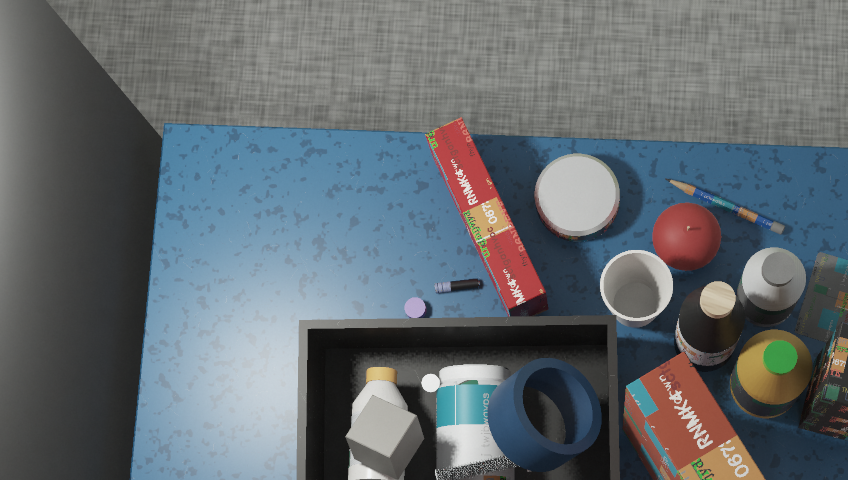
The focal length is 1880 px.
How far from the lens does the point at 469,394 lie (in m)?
1.795

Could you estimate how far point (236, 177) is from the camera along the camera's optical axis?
1.946 metres

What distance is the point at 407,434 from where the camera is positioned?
1.733 metres

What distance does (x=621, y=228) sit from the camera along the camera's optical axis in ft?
6.221

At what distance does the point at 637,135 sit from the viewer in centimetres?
286.4

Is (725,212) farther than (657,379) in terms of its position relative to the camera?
Yes

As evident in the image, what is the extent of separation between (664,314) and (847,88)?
3.606 ft

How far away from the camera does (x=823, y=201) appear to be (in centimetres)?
188.3

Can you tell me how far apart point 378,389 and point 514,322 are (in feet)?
0.500

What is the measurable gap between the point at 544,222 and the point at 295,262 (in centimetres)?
25.8

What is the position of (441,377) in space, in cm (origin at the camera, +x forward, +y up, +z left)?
(182.4, -13.4, -1.7)

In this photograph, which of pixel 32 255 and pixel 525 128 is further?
pixel 525 128

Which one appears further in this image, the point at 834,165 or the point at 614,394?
the point at 834,165

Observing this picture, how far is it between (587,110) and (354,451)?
123.4 cm

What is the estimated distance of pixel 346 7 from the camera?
2953 millimetres

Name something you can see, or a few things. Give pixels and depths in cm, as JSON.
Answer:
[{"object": "coin", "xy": [430, 382], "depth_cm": 182.3}]

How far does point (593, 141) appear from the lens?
1919 millimetres

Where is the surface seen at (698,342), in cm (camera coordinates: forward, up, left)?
(171.9, -9.4, -25.1)
